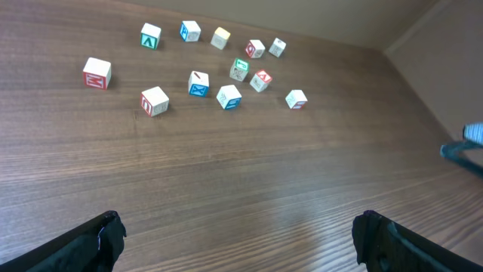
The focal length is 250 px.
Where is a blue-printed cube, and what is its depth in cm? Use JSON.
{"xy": [198, 84], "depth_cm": 42.3}
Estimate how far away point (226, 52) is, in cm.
54.7
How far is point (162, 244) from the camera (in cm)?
29.6
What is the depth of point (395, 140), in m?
0.64
